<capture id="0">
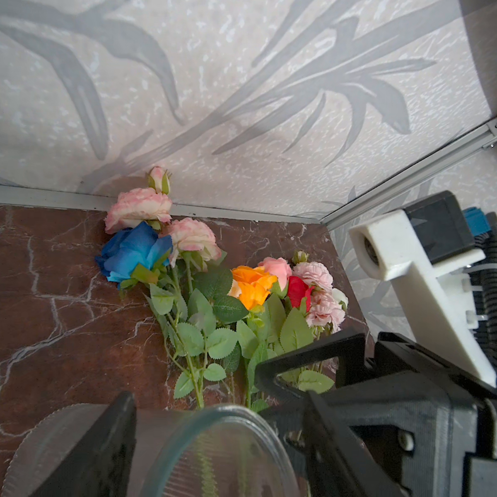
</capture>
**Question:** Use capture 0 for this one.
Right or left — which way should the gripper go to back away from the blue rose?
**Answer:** Right.

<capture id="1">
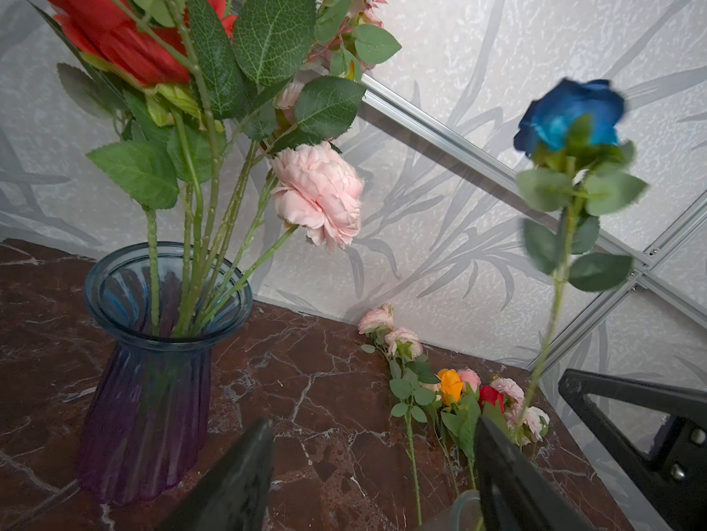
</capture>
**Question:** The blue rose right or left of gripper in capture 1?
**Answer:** Right.

